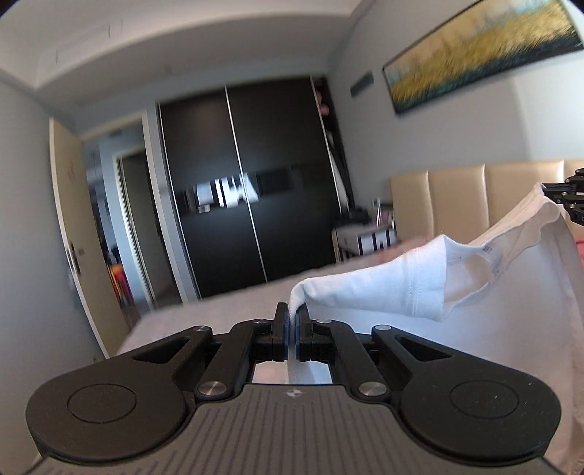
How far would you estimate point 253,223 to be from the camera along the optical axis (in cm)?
246.6

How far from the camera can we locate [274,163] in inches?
96.30

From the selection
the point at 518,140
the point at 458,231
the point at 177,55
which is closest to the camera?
the point at 518,140

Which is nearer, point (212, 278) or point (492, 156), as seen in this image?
point (492, 156)

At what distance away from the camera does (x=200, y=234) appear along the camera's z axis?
2367 mm

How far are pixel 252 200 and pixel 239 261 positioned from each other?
57.3 cm

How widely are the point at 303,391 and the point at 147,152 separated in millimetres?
2605

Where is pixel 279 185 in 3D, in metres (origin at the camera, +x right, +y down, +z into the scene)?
(-0.148, -0.556, 2.485)

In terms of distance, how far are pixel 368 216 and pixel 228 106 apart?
1637 mm

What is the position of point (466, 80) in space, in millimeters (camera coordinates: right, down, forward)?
(859, -826, 989)

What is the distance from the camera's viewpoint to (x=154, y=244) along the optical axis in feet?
11.449

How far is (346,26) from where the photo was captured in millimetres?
1746

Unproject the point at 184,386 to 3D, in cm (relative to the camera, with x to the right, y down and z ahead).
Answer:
(-3.2, 4.0, 6.6)

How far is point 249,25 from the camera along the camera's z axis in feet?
5.145

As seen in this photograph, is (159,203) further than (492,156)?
Yes

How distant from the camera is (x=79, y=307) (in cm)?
153.4

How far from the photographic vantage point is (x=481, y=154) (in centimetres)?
108.7

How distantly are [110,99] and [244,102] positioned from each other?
4.460ft

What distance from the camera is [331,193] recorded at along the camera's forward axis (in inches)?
102.49

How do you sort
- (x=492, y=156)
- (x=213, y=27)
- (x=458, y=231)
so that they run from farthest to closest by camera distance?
1. (x=213, y=27)
2. (x=458, y=231)
3. (x=492, y=156)

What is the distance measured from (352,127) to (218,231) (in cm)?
152.8

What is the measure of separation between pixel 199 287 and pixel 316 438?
2549 millimetres

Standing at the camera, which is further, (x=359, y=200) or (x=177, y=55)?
(x=359, y=200)
